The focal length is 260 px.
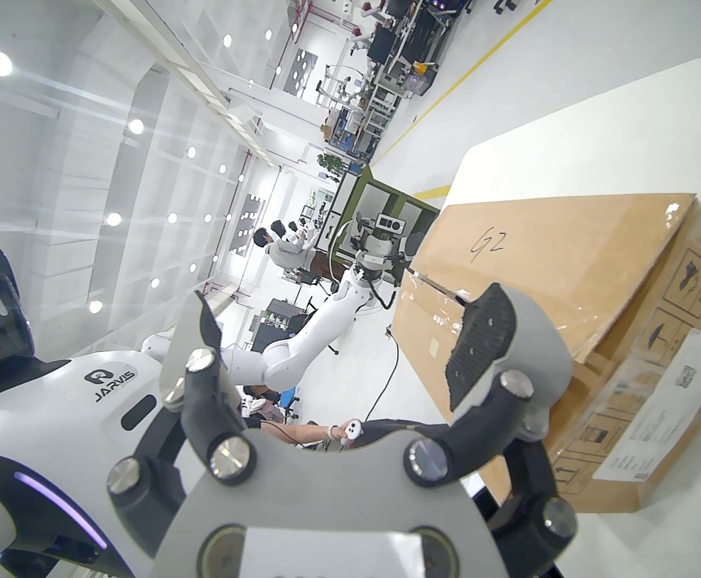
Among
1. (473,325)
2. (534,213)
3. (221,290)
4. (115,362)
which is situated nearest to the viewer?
(473,325)

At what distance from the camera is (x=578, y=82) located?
1246 mm

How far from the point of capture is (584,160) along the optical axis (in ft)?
1.244

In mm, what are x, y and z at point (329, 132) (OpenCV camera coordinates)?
(-289, -3208, 5480)

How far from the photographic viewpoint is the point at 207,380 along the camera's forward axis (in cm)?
7.4

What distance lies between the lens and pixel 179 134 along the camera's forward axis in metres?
4.621

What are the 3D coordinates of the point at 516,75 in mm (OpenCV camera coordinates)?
(1337, -1597, 1858)

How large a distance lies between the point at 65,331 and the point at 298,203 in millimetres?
5040

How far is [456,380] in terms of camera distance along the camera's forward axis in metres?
0.092

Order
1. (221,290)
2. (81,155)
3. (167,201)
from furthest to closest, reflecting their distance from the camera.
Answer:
(221,290) → (167,201) → (81,155)

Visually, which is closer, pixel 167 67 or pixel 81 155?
pixel 81 155

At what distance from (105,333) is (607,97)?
6501mm

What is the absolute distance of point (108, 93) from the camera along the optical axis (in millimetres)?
3163

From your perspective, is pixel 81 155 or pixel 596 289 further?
pixel 81 155

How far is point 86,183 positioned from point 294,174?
413.2 centimetres

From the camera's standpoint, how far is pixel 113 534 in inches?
11.32

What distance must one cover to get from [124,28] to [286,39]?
382.6cm

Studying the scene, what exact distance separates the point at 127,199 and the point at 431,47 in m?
5.425

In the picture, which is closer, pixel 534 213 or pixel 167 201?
pixel 534 213

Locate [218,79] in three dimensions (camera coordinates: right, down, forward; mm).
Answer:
(-2331, -3806, 4652)

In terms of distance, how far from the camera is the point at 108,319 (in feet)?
14.964

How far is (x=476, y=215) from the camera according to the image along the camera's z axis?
333 millimetres

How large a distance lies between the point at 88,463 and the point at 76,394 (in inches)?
3.69
